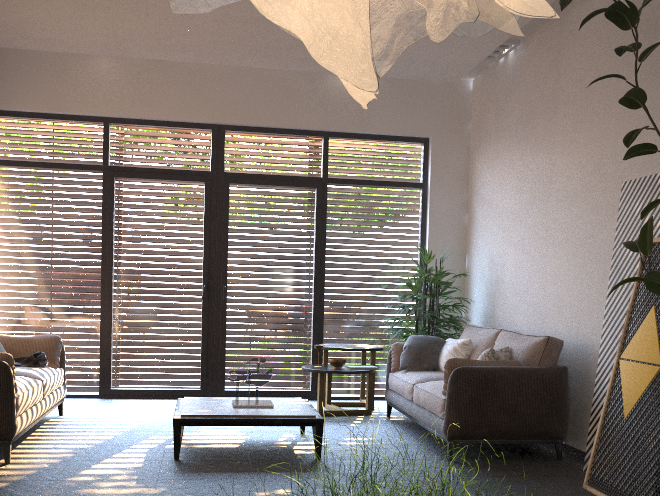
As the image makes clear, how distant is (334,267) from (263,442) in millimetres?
3209

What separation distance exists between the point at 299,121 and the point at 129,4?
2629mm

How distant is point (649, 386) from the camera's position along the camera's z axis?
16.5ft

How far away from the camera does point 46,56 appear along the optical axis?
9.22 metres

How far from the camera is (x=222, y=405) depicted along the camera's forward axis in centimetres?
666

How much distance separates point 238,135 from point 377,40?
8359mm

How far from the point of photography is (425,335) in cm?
869

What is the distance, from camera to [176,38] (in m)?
8.24

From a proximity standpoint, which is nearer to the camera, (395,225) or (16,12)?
(16,12)

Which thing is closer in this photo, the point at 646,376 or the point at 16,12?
the point at 646,376

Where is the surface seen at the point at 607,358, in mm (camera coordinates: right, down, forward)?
(1883, 746, 5863)

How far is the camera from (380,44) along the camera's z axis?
4.50ft

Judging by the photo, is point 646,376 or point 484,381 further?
point 484,381

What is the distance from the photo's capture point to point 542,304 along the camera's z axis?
292 inches

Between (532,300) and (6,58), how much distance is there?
5.70 metres

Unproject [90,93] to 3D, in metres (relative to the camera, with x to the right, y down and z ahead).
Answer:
(-2.42, -1.55, 9.26)

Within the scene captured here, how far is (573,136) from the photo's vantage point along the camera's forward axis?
22.9 ft

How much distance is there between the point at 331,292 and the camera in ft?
31.8

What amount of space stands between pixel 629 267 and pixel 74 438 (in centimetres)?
431

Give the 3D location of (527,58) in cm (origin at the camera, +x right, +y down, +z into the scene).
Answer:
(180, -171, 811)

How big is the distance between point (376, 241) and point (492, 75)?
2.13 meters

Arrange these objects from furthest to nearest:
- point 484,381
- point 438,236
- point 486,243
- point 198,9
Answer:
point 438,236, point 486,243, point 484,381, point 198,9

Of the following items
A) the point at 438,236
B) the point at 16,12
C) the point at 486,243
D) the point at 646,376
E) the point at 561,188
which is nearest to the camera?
the point at 646,376
